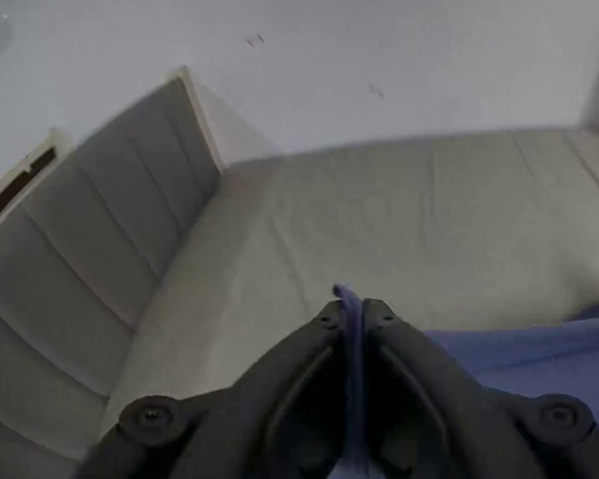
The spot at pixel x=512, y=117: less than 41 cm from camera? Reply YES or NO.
NO

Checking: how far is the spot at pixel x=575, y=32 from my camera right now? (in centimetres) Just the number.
42.1

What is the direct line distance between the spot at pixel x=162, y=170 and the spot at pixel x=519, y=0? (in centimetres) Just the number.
112.0

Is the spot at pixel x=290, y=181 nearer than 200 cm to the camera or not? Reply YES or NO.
YES

